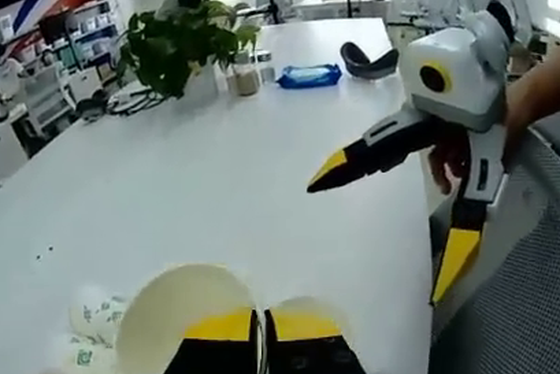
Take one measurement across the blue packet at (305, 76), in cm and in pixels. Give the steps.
True size ≈ 16.4 cm
Edges: (279, 77), (340, 75)
Size in pixels = sqrt((340 - 279)^2 + (77 - 75)^2) = 61 px
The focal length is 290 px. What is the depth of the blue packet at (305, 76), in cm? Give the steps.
Depth = focal length * true size / size in pixels = 290 * 16.4 / 61 = 78.0 cm
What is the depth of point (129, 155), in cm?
64.9
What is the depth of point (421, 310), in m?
0.241
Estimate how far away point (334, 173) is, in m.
0.257
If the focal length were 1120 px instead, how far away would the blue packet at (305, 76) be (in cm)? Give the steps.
Depth = focal length * true size / size in pixels = 1120 * 16.4 / 61 = 301.1 cm
